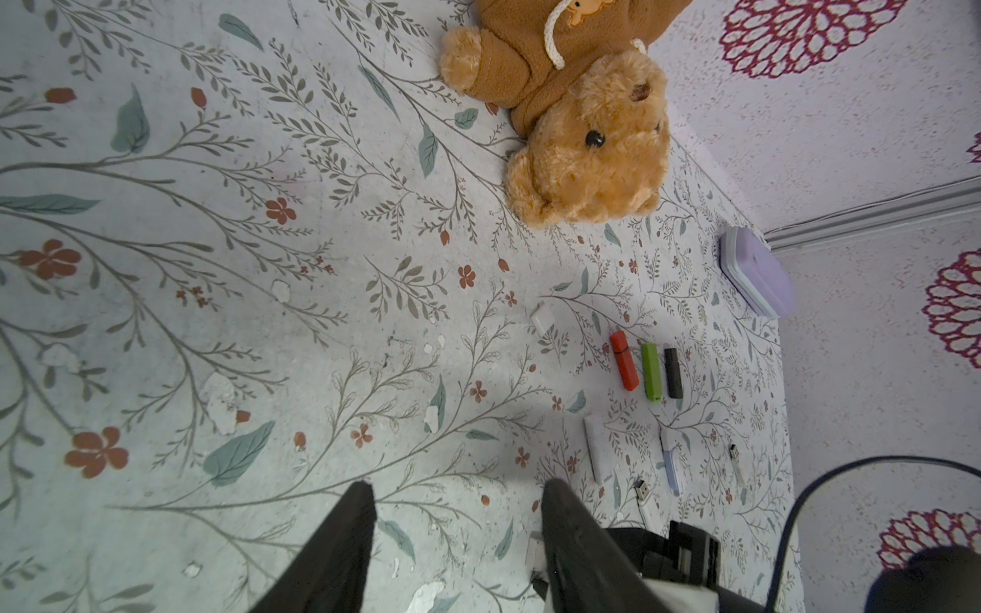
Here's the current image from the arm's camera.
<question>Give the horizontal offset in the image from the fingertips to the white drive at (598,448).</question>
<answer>11.6 cm to the right</answer>
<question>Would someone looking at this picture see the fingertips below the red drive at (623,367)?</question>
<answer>yes</answer>
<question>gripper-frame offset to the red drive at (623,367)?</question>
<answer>15.5 cm to the right; 11.7 cm down; 21.2 cm forward</answer>
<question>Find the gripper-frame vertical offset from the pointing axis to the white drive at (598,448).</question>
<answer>15.5 cm down</answer>
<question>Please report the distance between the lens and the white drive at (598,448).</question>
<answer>30.2 cm</answer>
